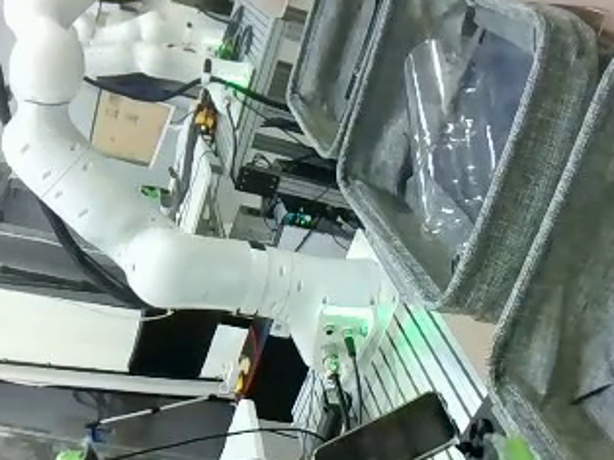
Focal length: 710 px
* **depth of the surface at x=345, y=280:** 1087 millimetres
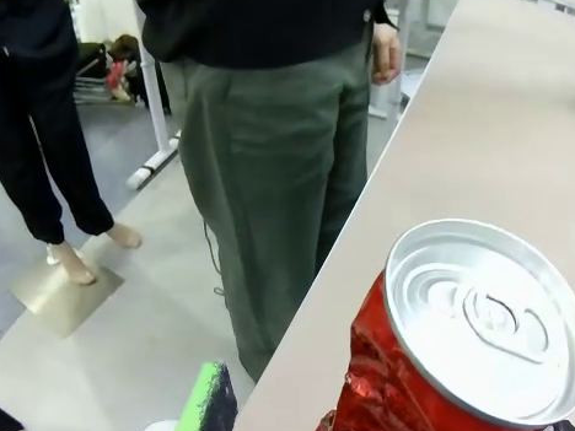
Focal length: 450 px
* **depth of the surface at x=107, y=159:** 1946 millimetres
